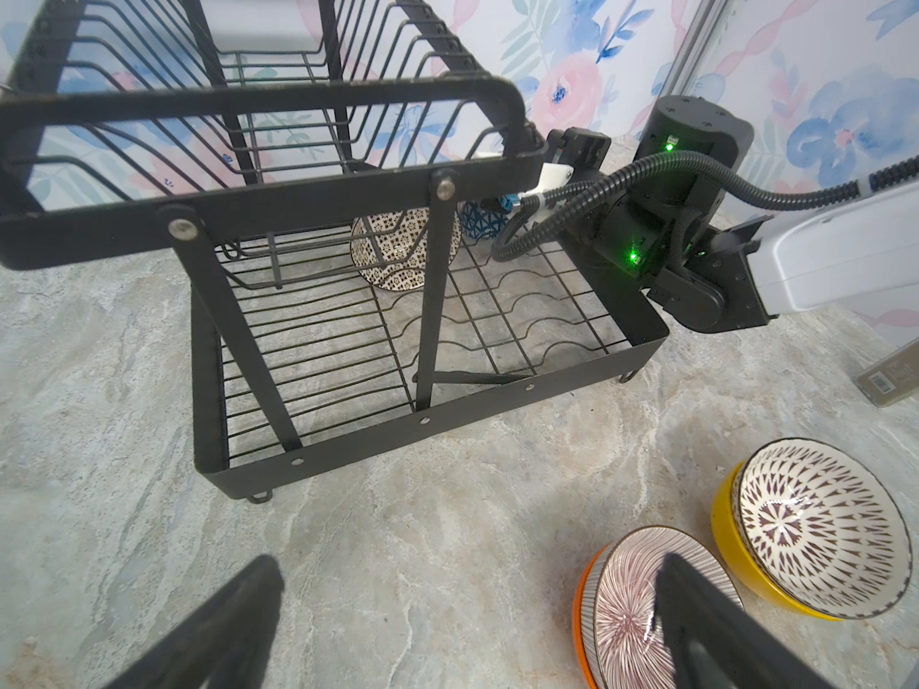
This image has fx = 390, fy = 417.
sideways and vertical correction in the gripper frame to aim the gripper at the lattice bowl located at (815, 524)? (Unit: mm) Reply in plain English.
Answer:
Aligning the claw with the lattice bowl located at (815, 524) in the gripper's frame takes 288 millimetres right and 172 millimetres down.
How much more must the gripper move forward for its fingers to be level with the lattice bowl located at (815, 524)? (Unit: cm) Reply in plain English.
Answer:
Along the gripper's pointing direction, the lattice bowl located at (815, 524) lies ahead of the fingertips by 16 centimetres.
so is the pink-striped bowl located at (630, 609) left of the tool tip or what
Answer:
no
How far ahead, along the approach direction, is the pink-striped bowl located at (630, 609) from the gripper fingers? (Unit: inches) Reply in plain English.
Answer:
Along the tool axis, the pink-striped bowl located at (630, 609) sits beyond the tool tip by 4 inches.
